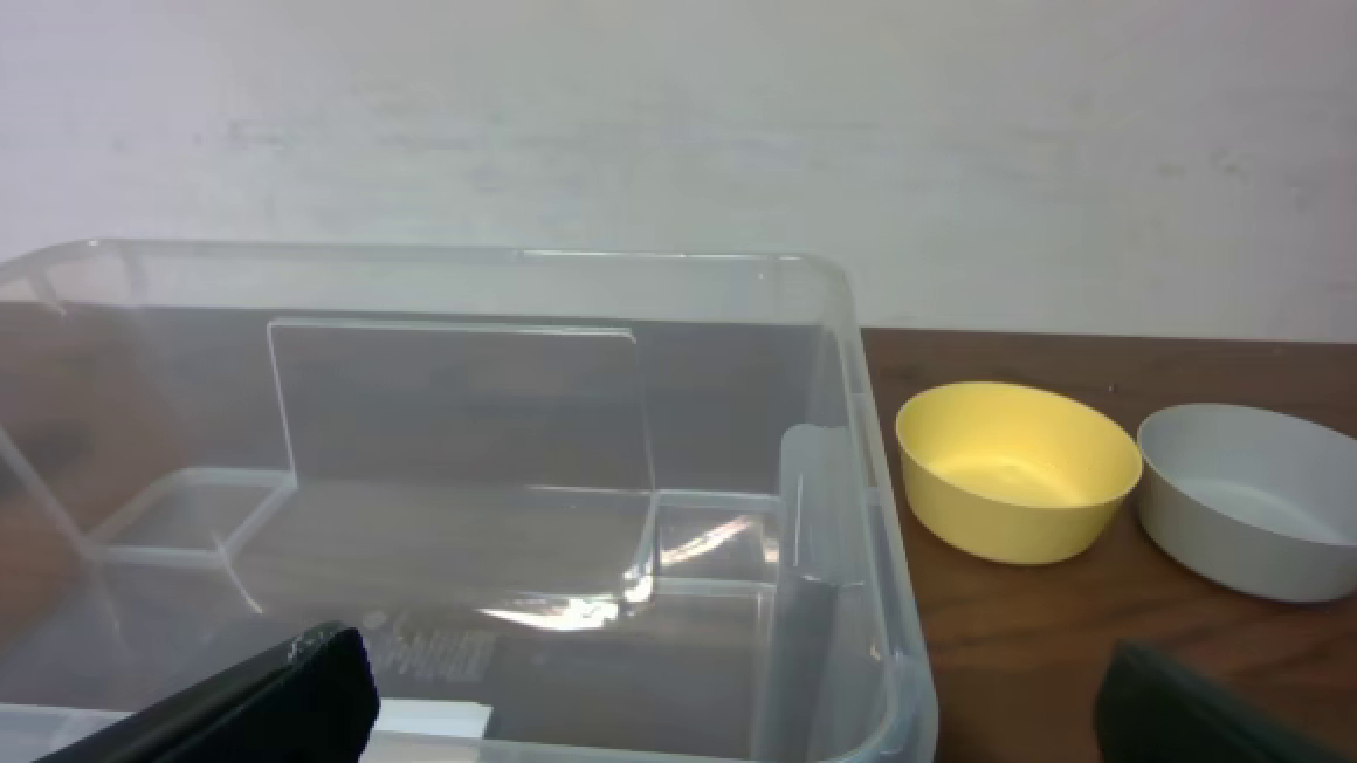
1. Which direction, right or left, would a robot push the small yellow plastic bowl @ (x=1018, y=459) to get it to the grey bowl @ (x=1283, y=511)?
Right
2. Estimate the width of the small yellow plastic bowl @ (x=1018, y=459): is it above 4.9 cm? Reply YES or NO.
YES
